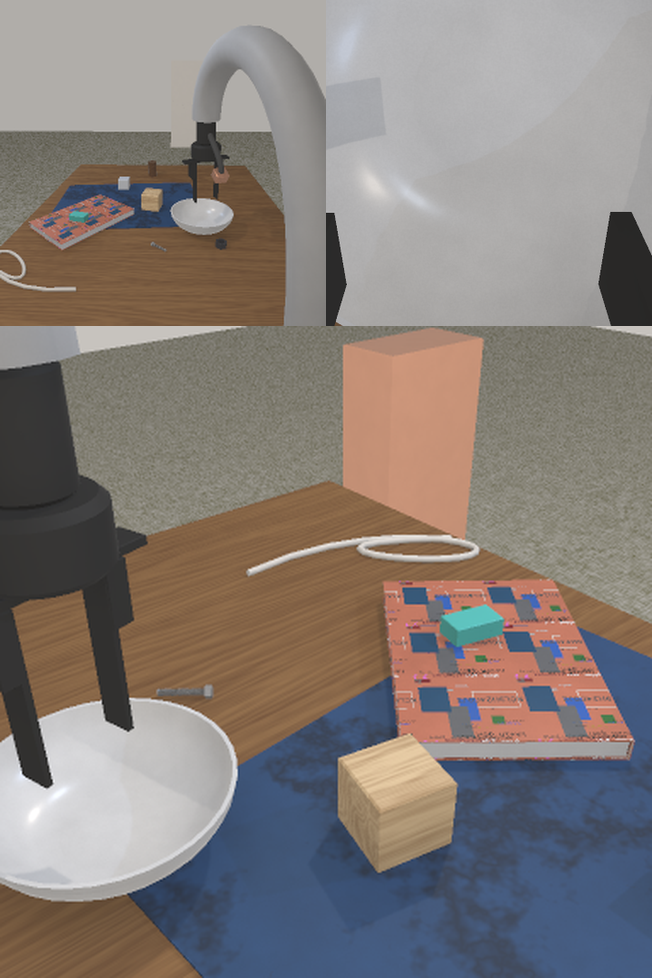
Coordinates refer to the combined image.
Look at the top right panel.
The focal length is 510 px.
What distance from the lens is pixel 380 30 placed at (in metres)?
0.156

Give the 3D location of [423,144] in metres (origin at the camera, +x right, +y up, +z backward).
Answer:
(-0.023, 0.007, -0.179)

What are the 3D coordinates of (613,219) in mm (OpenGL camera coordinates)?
(25, -11, -102)

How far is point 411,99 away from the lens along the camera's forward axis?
0.558ft

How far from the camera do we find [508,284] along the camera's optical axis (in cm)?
19.0

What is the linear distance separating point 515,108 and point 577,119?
21 millimetres

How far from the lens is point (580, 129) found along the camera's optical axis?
0.576 ft

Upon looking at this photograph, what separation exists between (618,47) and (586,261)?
0.255 feet

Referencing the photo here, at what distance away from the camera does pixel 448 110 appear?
6.77 inches

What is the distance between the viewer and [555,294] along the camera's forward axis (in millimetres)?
187

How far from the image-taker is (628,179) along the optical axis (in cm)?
18.1

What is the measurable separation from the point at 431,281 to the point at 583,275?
5.6 cm

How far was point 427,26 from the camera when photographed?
157mm
